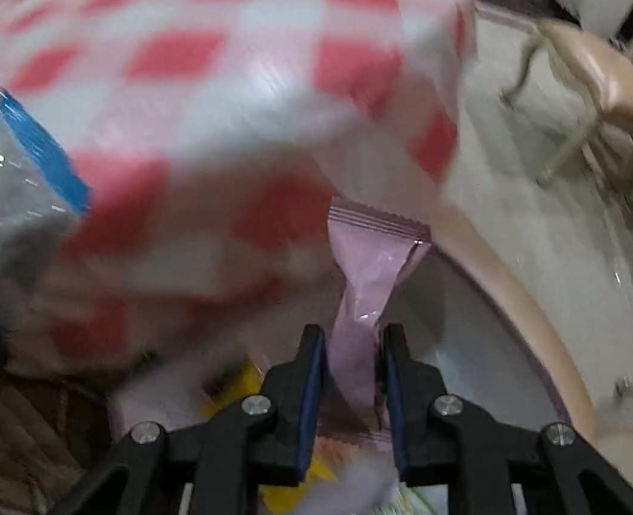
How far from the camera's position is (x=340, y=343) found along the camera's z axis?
0.363ft

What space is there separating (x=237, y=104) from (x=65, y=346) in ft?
0.554

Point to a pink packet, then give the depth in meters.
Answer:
(366, 281), 0.117 meters

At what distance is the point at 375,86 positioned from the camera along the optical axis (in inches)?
7.82

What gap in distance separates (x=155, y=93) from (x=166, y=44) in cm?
5.5

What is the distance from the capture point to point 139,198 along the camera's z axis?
0.149 meters

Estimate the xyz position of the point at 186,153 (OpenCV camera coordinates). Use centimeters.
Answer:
(-6.0, -4.7, 15.7)

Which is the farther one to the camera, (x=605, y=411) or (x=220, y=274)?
(x=605, y=411)

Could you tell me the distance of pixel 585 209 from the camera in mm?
1133

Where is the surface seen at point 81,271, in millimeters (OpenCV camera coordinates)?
(-113, 8, 151)

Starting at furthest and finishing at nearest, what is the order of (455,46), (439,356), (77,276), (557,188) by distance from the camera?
(557,188), (439,356), (455,46), (77,276)

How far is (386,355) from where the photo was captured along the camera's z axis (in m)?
0.106

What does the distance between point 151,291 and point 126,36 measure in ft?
0.584

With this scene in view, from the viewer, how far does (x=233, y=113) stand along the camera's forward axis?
0.168 m

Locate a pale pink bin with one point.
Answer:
(517, 300)

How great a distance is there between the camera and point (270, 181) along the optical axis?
0.182 m

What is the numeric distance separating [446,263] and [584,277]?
1.049m

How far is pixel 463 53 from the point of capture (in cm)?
28.3

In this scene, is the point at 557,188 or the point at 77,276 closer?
the point at 77,276

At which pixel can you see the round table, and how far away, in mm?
[228, 17], 213 mm

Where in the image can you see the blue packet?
[1, 203]
